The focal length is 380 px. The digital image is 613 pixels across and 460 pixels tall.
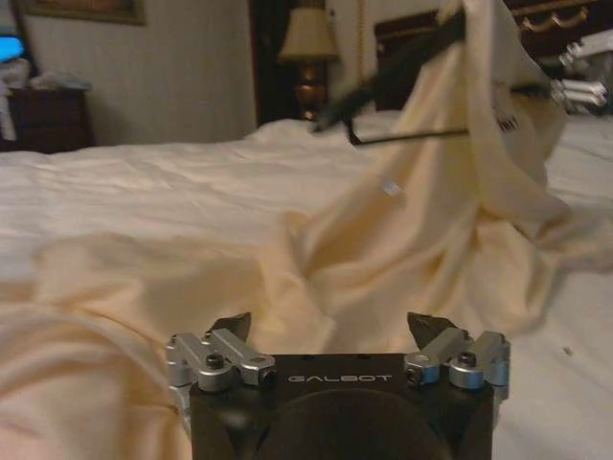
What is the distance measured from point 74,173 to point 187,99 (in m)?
2.77

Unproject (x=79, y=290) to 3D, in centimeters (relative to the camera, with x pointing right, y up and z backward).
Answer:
(-15.2, -3.7, -24.9)

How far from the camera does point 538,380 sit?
10.93 inches

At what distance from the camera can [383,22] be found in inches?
89.25

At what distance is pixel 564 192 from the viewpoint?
649mm

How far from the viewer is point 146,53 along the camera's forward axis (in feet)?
10.56

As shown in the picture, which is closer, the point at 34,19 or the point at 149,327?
the point at 149,327

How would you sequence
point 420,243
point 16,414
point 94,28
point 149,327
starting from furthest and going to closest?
point 94,28
point 420,243
point 149,327
point 16,414

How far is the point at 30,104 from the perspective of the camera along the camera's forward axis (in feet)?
8.07

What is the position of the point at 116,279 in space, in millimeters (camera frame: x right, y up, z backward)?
(-131, -31, -258)

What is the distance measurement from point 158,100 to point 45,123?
3.461 feet

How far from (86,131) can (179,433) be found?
3023 millimetres

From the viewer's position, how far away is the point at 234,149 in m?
1.45

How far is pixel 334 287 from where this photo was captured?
360 millimetres

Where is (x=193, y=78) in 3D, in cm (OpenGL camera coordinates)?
(-106.4, 146.3, -350.6)

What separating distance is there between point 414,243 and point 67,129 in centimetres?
294.9

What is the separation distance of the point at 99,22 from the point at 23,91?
94.8 centimetres

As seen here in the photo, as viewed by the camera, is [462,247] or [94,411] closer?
[94,411]

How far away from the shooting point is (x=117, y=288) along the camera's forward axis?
248 mm

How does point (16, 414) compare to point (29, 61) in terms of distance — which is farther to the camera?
point (29, 61)

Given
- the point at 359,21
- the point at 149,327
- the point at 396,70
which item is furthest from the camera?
the point at 359,21

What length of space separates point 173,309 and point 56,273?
0.10 metres

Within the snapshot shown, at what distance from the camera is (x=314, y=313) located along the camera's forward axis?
28.2cm
